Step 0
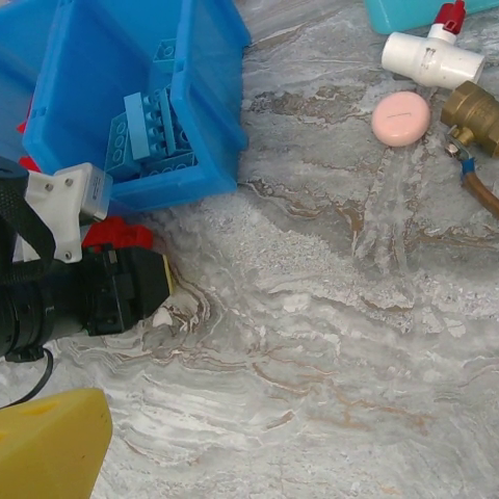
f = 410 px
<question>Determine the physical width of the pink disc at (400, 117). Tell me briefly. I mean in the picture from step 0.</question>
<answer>Close to 4.8 cm.</answer>
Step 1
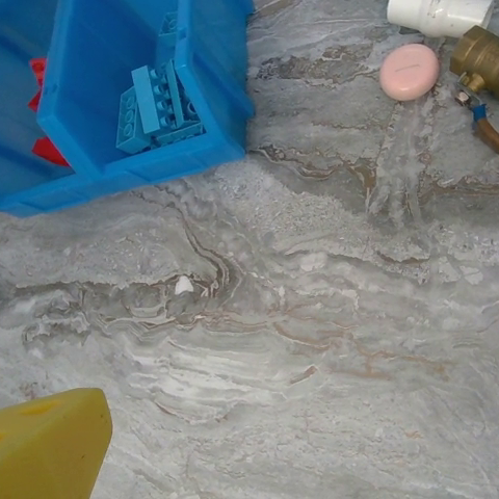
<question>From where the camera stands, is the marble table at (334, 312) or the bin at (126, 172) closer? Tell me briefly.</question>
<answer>It's the marble table.</answer>
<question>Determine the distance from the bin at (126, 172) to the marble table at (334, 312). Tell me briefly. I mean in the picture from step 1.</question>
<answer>Roughly 23.6 cm in a straight line.</answer>
